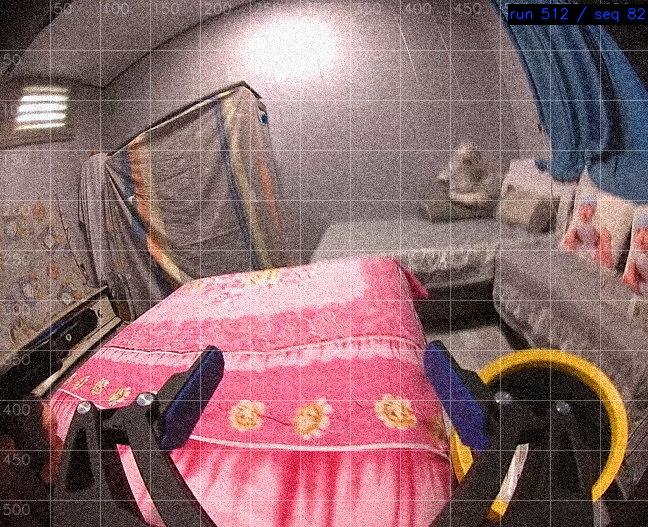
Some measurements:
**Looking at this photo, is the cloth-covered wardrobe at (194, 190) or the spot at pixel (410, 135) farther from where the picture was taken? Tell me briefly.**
The spot at pixel (410, 135), I'd say.

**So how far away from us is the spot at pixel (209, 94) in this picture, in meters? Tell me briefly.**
About 1.36 metres.

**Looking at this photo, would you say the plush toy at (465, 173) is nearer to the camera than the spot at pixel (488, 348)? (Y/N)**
N

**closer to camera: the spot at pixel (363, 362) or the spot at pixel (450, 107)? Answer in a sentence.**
That's the spot at pixel (363, 362).

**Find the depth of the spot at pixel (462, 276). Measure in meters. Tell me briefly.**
About 1.07 metres from the camera.

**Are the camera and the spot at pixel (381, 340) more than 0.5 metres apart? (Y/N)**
N

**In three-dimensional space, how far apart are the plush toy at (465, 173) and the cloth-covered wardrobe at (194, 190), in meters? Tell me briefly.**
Straight line: 2.01 metres.

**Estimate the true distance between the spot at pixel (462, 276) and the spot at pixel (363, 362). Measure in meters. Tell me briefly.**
Somewhere around 0.98 metres.

